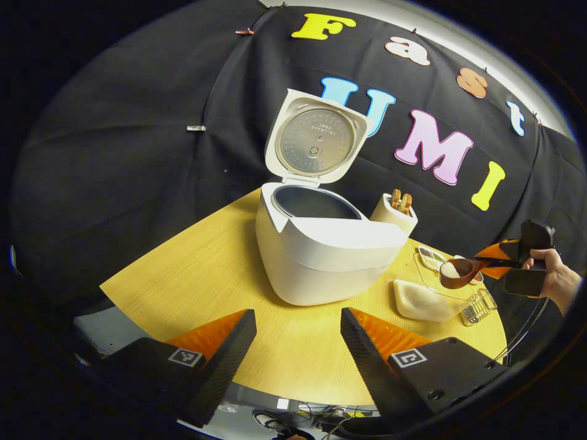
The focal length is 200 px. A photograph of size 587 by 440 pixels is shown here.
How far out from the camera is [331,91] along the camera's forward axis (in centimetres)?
65.6

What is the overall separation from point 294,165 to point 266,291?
331 millimetres

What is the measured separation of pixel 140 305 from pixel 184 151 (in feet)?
2.618

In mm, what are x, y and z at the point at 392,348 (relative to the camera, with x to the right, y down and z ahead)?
(55, 81, 76)

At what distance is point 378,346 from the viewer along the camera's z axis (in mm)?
81

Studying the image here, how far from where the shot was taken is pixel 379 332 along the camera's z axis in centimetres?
9.6

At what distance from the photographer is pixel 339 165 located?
49.0cm

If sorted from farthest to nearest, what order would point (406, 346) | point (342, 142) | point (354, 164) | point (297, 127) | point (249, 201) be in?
point (354, 164) > point (249, 201) > point (342, 142) > point (297, 127) > point (406, 346)

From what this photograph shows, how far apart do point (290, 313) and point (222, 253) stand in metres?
0.207

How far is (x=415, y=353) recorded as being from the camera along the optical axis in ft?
0.195

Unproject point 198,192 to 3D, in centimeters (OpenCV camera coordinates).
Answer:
(-49.2, -16.2, 91.9)

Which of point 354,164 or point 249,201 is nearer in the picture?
point 249,201

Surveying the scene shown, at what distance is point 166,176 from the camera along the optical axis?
0.724 meters

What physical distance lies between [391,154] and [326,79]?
47.3cm

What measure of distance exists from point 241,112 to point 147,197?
60.3 centimetres

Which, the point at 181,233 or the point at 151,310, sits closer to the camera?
the point at 151,310

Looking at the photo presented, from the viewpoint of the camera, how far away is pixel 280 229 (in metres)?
0.302

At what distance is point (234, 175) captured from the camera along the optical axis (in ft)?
2.949

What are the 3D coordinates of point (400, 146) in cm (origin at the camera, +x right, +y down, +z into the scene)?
(45.4, -35.7, 68.8)

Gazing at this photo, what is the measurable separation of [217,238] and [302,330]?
306 millimetres

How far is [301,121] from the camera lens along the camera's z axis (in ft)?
1.248

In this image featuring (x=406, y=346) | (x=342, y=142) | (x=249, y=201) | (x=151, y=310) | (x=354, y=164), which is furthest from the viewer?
(x=354, y=164)
